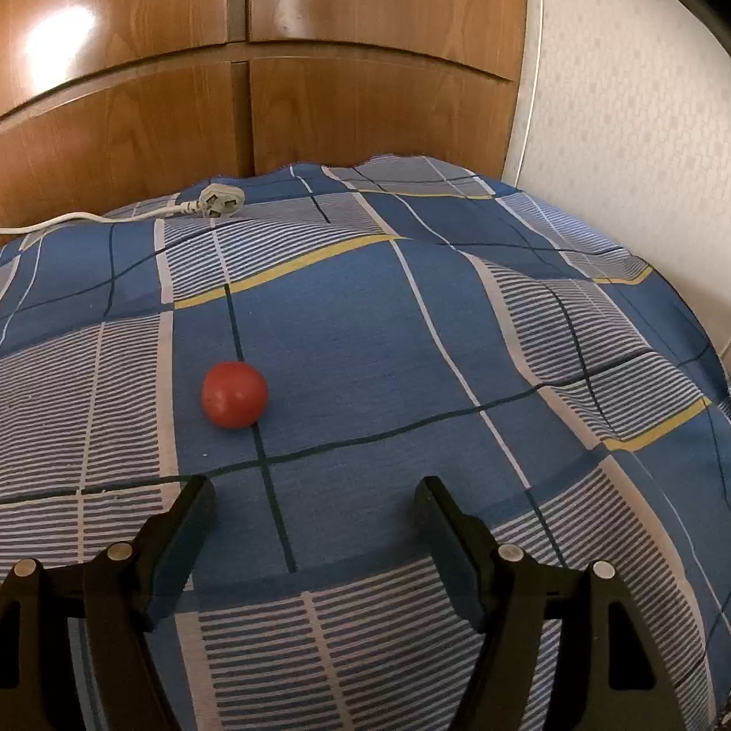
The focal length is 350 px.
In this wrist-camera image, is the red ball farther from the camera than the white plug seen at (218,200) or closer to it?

closer

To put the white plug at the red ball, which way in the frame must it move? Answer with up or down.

down

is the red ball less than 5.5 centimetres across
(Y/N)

Y

